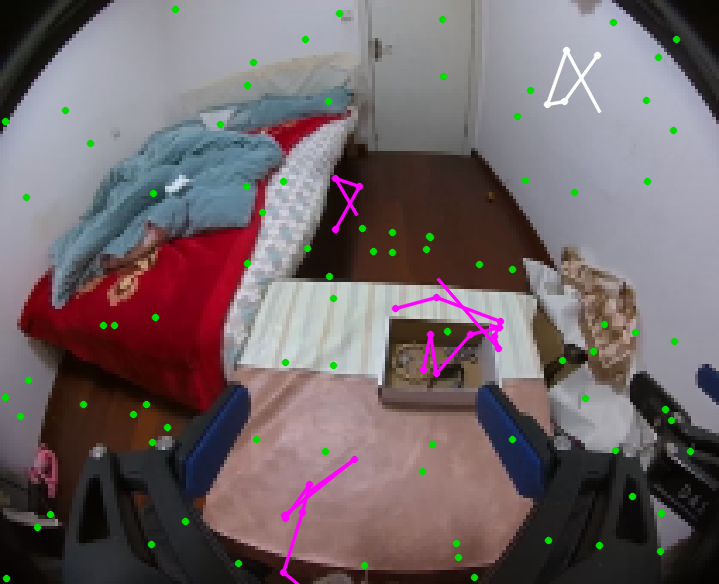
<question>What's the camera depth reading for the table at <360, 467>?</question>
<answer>Around 0.347 m.</answer>
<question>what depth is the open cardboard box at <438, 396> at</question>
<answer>Around 0.364 m.</answer>
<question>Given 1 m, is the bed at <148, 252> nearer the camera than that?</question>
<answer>Yes.</answer>
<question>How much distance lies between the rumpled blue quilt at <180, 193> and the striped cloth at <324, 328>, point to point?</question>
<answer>Around 0.629 m.</answer>
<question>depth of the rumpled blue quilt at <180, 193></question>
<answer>Around 0.651 m.</answer>
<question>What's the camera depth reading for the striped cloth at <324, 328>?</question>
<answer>Around 0.500 m.</answer>
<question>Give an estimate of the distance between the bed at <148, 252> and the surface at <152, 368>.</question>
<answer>Around 0.355 m.</answer>
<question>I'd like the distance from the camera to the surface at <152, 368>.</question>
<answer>Around 0.508 m.</answer>
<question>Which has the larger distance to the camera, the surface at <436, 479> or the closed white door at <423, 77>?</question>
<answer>The closed white door at <423, 77>.</answer>
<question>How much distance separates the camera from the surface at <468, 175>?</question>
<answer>Around 1.775 m.</answer>
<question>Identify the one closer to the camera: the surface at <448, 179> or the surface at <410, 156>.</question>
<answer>The surface at <448, 179>.</answer>
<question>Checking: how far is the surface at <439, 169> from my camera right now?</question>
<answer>Around 1.840 m.</answer>
